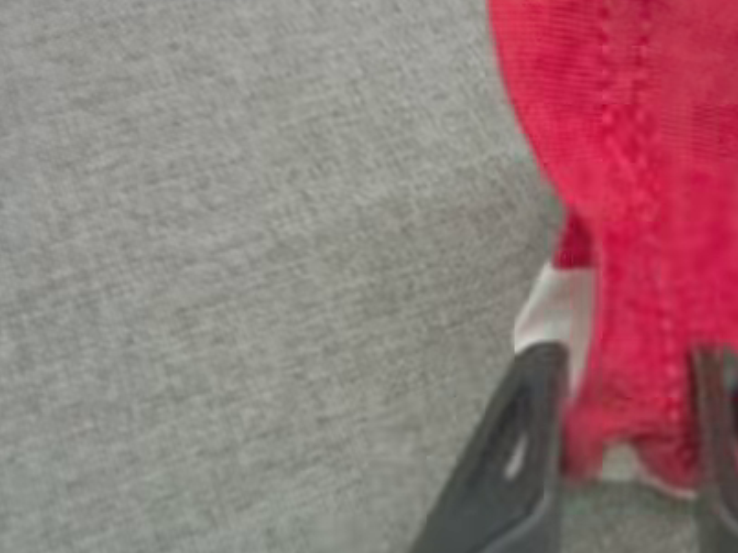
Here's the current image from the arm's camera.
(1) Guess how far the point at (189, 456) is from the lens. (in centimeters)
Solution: 11 cm
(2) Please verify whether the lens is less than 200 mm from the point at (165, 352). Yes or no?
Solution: yes
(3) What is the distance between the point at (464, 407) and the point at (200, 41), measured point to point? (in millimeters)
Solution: 73 mm
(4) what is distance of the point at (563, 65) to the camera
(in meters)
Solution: 0.09 m
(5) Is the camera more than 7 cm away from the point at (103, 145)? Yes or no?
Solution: yes
